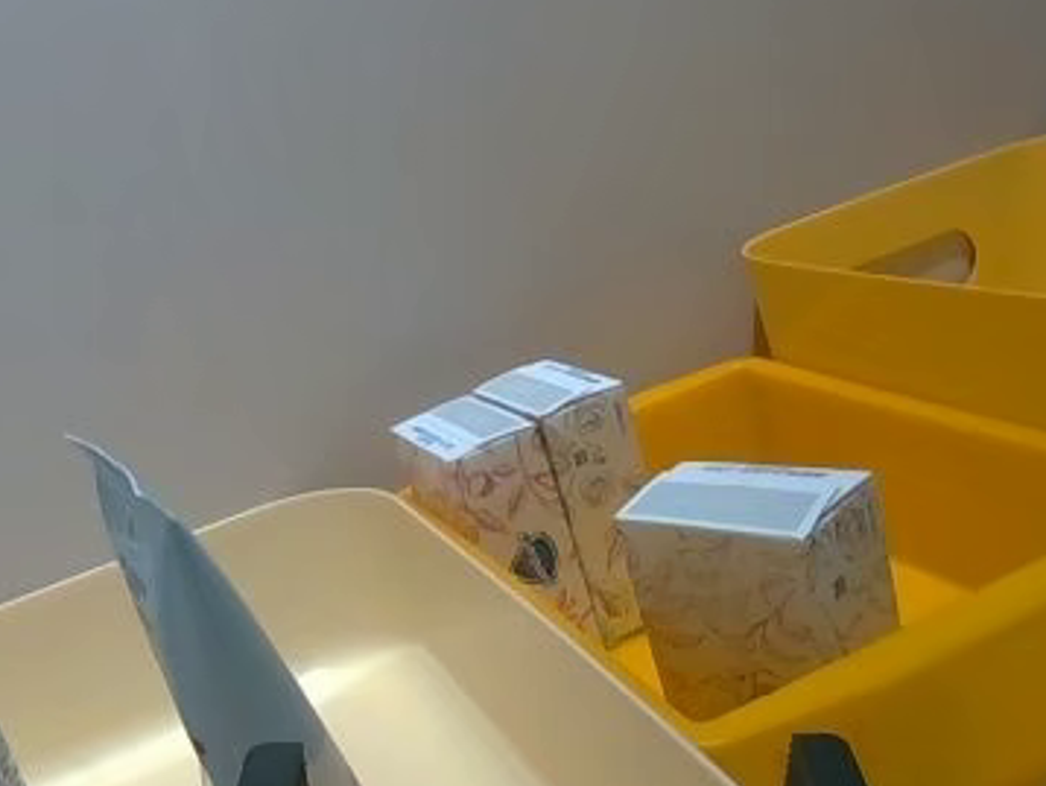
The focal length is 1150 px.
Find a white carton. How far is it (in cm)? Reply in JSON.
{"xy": [761, 562], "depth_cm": 28.7}
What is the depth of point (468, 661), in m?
0.41
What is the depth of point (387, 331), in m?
0.47
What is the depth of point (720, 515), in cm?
29.5
